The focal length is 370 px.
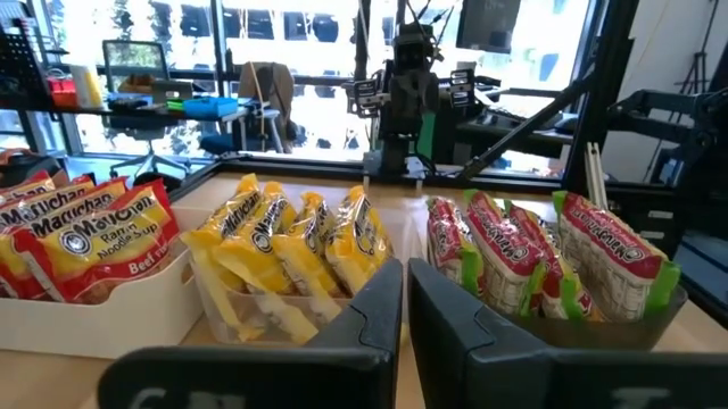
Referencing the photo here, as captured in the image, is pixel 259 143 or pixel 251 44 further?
pixel 251 44

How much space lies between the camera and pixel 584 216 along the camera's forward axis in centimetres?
34.2

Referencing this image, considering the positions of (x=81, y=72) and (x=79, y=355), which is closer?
(x=79, y=355)

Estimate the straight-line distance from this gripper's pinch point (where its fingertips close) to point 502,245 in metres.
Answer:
0.21

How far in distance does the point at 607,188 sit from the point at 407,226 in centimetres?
47.0

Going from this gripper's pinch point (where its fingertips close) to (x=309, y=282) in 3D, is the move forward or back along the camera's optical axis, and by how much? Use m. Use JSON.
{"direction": "forward", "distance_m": 0.182}

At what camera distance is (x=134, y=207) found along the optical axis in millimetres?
327

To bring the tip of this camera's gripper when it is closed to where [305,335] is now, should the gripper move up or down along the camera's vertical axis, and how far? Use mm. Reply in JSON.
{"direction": "down", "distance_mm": 89}

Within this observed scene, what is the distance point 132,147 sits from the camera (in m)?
3.21

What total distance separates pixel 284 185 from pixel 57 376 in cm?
47.5

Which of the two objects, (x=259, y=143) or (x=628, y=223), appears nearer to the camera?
(x=628, y=223)

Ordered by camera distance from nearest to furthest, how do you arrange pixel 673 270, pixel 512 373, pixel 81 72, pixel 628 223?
pixel 512 373
pixel 673 270
pixel 628 223
pixel 81 72

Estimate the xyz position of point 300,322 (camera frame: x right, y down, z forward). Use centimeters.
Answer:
(-5.4, 9.4, 30.1)

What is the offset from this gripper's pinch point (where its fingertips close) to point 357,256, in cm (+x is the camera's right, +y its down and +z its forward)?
(-1.8, 1.9, 18.3)

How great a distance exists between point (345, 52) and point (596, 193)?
282.6cm

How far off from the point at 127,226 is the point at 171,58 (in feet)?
10.98

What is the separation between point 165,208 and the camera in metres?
0.35

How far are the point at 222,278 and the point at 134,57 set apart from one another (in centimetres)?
339.7

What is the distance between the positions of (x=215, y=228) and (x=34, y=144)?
2.95 m

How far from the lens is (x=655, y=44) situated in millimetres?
2562

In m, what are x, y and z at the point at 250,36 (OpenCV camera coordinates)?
(-0.969, -1.427, 3.047)

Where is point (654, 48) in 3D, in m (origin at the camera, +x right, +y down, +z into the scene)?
(2.030, -1.131, 2.572)

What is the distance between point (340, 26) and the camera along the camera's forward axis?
3036 millimetres

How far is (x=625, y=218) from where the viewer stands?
0.74 meters

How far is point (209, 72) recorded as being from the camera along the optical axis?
3.11 metres

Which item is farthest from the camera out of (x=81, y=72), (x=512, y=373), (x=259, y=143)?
(x=259, y=143)

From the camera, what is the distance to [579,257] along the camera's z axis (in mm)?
340
